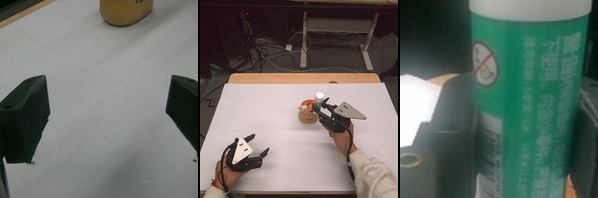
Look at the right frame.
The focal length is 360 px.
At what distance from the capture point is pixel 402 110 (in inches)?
18.00

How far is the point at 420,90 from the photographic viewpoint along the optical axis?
0.522 meters

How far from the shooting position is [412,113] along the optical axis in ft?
1.468

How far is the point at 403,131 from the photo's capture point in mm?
405

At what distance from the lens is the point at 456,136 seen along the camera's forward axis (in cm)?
7.7

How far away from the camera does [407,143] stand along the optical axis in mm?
382

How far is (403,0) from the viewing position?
0.753 meters
